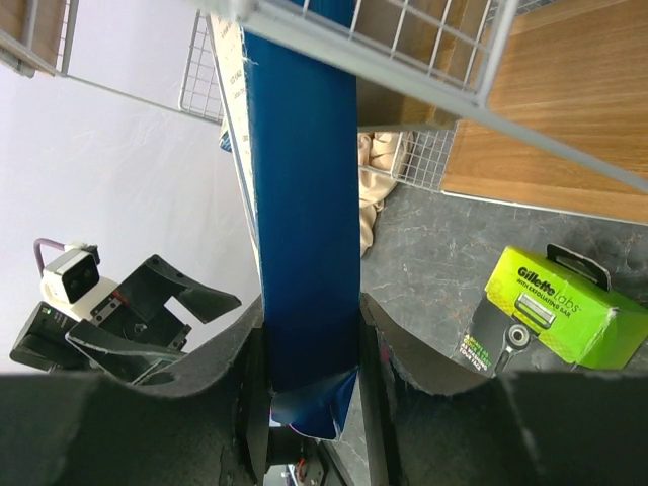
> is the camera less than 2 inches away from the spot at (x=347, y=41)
Nope
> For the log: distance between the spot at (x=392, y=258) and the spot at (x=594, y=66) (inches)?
12.6 inches
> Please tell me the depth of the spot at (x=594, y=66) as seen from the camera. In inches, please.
12.8 inches
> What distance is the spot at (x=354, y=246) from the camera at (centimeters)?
11.8 centimeters
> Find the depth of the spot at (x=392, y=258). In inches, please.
22.3 inches
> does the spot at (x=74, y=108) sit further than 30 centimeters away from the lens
Yep
